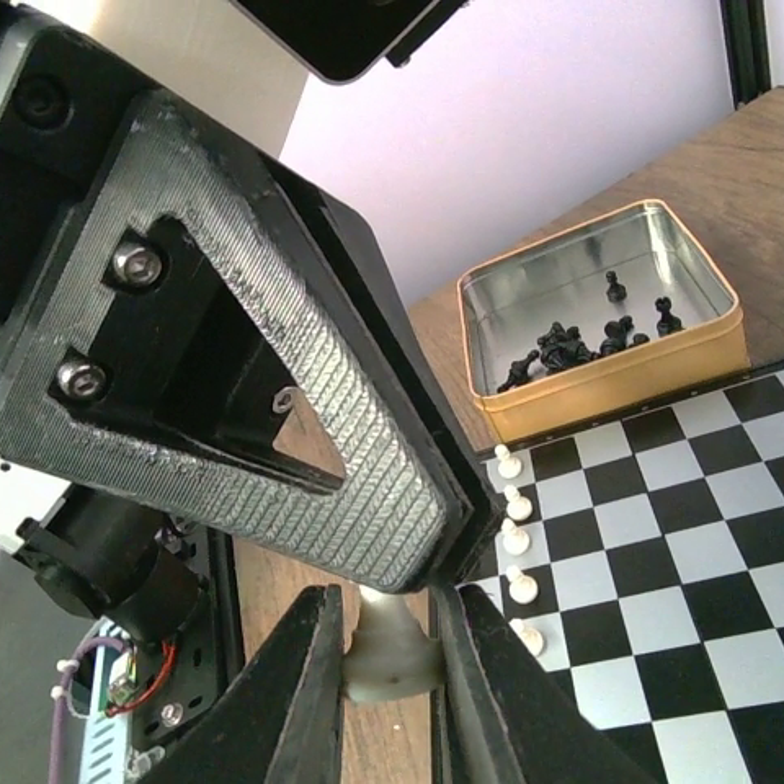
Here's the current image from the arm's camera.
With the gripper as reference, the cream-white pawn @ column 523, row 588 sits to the right.
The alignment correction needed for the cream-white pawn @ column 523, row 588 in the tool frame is 76 mm to the right and 182 mm down.
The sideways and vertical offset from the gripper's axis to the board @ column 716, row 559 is 169 mm to the right and 145 mm down.
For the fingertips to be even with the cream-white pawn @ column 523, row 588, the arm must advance 208 mm.
